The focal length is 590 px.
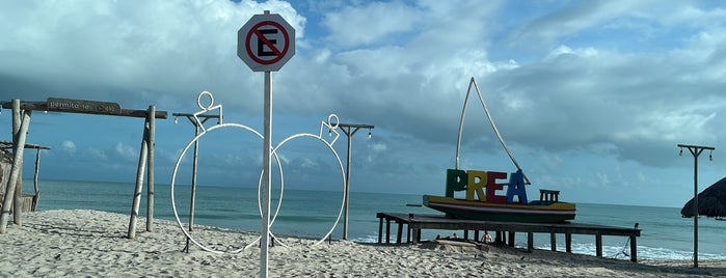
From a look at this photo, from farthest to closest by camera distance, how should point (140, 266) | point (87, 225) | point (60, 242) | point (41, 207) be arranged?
1. point (41, 207)
2. point (87, 225)
3. point (60, 242)
4. point (140, 266)

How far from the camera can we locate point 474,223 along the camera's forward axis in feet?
46.1

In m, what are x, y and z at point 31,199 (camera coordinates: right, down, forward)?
(-10.10, 1.85, 17.83)

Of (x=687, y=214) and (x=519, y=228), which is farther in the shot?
(x=687, y=214)

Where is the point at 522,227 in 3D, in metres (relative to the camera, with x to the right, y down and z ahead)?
(3.90, 2.17, 14.28)

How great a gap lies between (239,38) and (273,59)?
1.04 ft

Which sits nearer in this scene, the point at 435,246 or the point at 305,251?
the point at 305,251

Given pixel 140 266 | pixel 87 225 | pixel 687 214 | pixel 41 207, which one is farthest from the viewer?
pixel 41 207

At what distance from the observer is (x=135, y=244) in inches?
394

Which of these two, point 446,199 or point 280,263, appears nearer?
point 280,263

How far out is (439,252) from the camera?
39.5ft

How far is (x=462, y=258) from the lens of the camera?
35.7ft

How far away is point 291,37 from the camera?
4.33 meters

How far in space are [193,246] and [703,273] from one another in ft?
32.5

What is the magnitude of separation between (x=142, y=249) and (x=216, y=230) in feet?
18.0

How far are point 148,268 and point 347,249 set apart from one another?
436cm

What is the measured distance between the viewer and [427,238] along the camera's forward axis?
2912 centimetres

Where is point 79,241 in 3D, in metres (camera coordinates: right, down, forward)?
(-4.92, 1.77, 10.15)

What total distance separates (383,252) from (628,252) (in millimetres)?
19971

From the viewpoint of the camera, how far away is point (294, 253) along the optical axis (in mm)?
9914

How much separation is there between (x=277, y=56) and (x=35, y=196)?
16877 mm

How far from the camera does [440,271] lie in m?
8.81

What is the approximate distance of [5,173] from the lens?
15.2 metres
